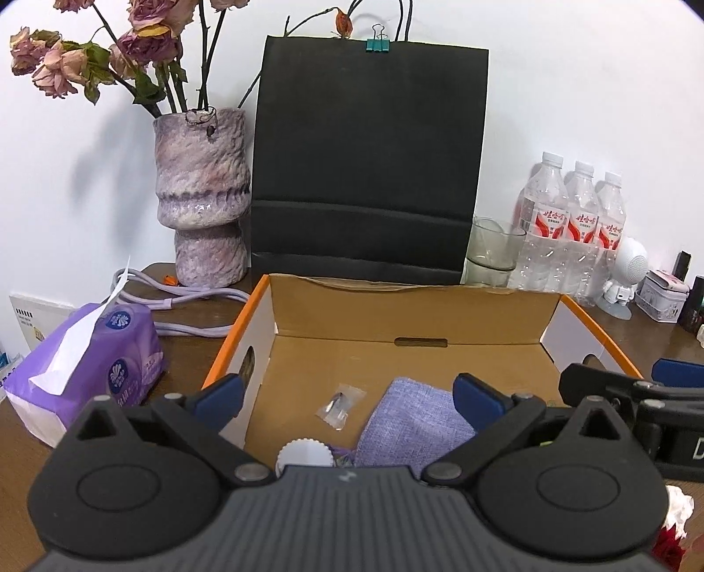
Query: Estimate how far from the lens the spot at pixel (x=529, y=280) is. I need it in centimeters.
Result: 44.4 centimeters
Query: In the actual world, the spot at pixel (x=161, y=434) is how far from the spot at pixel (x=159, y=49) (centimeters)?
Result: 33.9 centimeters
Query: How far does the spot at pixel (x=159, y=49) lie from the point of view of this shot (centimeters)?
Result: 21.2 centimeters
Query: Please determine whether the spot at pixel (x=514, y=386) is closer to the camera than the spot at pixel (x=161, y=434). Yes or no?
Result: no
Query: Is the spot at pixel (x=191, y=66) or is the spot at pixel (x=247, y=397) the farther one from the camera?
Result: the spot at pixel (x=191, y=66)
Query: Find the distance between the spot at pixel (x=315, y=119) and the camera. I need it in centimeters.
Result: 31.5 centimeters
